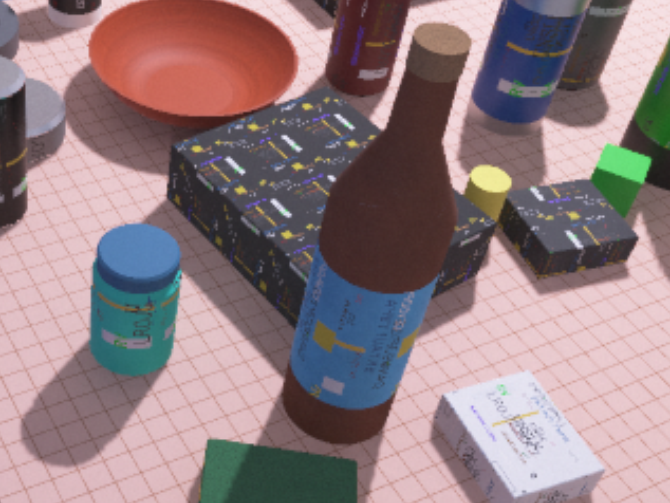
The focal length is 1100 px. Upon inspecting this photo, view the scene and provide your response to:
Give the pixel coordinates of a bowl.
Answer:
[193,60]

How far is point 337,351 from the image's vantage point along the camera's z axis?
2.294ft

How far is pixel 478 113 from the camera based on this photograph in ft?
3.451

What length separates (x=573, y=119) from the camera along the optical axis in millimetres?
1088

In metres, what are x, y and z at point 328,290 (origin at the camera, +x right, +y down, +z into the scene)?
(-0.005, 0.024, 0.675)

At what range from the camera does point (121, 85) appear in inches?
38.91

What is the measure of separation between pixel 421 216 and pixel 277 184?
246 mm

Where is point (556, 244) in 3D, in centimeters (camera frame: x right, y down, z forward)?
(17.1, -0.6, 90.7)

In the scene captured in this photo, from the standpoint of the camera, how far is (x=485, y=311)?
880 mm

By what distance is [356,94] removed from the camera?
1049 millimetres

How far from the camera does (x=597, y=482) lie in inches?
30.12

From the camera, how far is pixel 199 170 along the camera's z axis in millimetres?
853

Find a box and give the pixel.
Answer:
(565,229)
